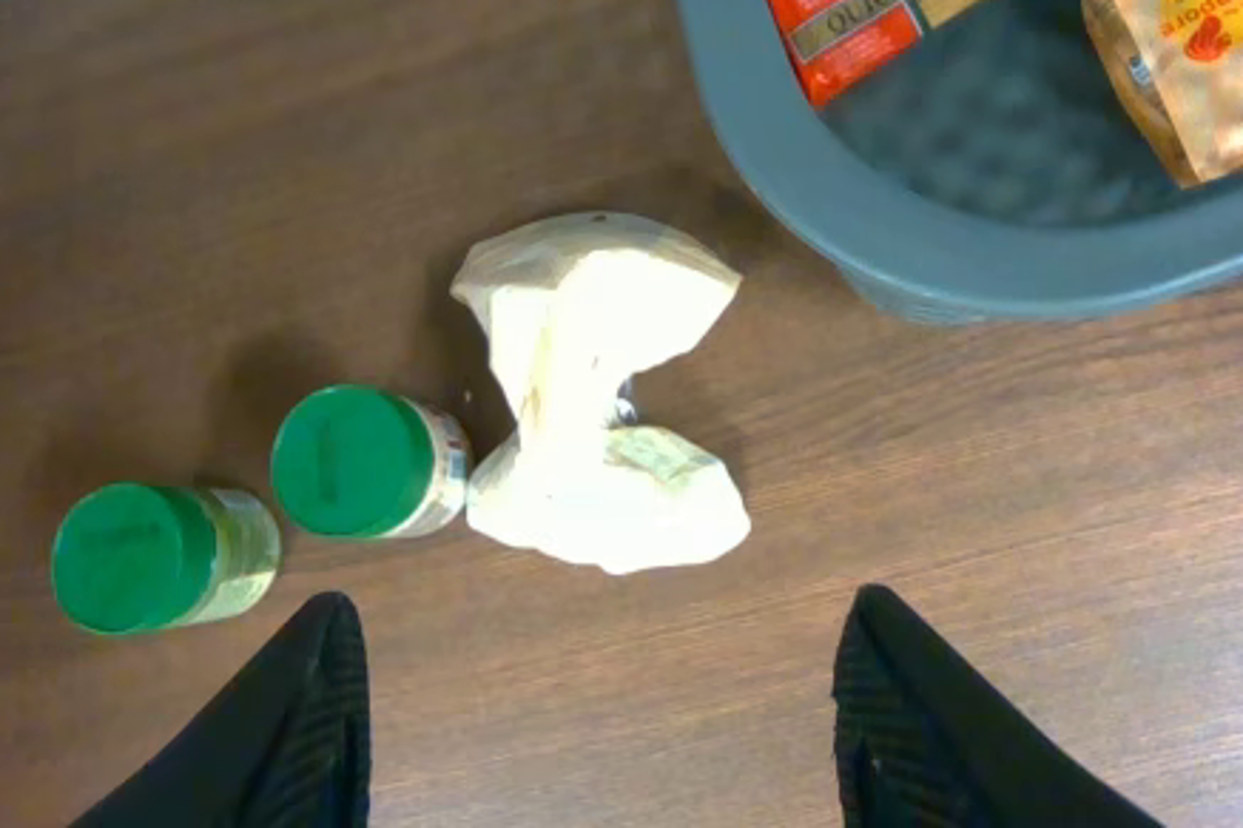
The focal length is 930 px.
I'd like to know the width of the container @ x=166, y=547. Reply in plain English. That'd be about 6.0 centimeters.
